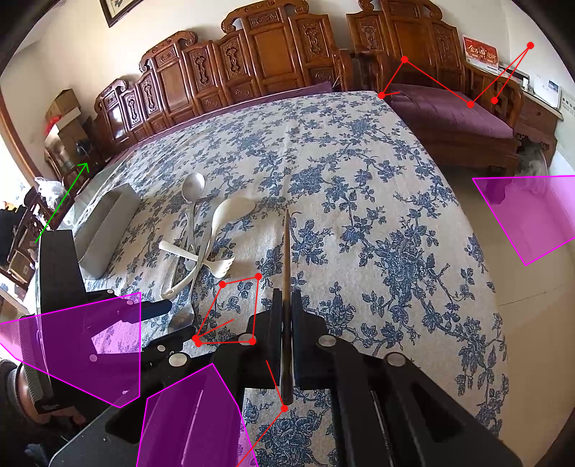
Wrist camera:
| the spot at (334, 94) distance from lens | 21 inches |
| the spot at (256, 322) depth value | 4 inches |
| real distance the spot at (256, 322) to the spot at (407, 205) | 9 inches |
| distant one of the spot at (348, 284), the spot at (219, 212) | the spot at (219, 212) |
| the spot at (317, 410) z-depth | 5 inches |
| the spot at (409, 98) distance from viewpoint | 25 inches |
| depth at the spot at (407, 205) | 9 inches |
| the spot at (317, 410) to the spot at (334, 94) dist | 28 inches |
